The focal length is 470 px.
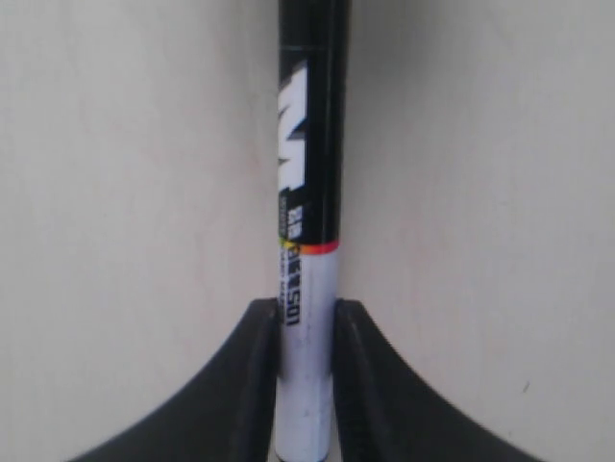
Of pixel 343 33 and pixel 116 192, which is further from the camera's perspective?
pixel 116 192

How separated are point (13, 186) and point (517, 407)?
158mm

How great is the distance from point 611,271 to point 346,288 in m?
0.075

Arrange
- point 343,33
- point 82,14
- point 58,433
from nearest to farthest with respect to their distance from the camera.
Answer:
1. point 343,33
2. point 82,14
3. point 58,433

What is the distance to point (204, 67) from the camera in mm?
120

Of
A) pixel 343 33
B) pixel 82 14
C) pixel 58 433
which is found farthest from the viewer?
pixel 58 433

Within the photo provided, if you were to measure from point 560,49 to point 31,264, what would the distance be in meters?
0.151

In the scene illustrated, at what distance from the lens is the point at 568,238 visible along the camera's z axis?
0.435ft

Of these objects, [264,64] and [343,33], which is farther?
[264,64]

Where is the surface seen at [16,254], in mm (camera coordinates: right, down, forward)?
(-80, 12, 132)

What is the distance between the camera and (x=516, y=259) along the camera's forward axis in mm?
134

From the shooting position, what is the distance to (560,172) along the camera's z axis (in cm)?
12.8

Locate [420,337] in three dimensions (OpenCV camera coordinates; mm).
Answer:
(34, 37, 139)

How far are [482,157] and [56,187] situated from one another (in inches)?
4.48

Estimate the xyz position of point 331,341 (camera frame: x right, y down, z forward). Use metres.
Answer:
(0.006, 0.030, 0.109)

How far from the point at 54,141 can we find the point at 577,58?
0.136 metres

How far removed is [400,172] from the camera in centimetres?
12.7

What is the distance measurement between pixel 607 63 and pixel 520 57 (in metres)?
0.023

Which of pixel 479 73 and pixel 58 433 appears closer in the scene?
pixel 479 73

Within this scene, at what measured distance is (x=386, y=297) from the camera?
0.136 meters

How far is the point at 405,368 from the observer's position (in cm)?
8.6

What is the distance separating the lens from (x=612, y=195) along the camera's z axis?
130mm

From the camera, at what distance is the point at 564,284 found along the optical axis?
136 millimetres
